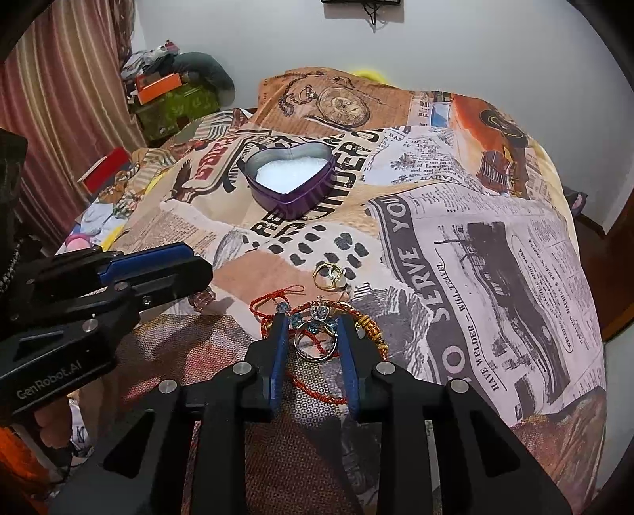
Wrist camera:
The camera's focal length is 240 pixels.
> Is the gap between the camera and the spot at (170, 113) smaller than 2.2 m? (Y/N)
Y
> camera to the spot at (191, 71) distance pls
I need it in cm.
105.4 cm
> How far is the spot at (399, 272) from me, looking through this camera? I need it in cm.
15.7 cm
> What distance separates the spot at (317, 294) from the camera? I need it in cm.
14.7 cm
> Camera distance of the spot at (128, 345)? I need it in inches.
4.6 in
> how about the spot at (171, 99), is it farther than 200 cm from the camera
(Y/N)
N
